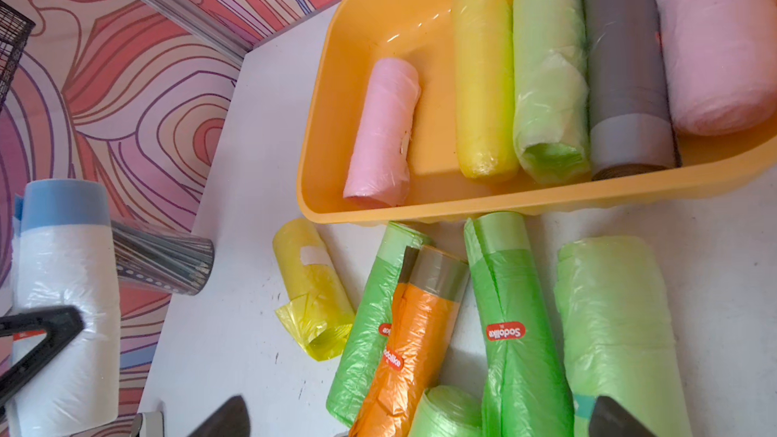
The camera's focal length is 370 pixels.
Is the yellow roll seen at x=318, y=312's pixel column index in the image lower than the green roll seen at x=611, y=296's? yes
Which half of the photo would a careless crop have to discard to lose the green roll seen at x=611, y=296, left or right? right
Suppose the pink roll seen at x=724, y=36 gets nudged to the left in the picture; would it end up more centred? yes
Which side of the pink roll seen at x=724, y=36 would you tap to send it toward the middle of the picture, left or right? right
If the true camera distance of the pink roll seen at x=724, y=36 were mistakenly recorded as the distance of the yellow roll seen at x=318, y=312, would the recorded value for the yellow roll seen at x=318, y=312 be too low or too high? too low
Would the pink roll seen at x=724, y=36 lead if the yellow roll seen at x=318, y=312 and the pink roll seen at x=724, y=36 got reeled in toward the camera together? yes
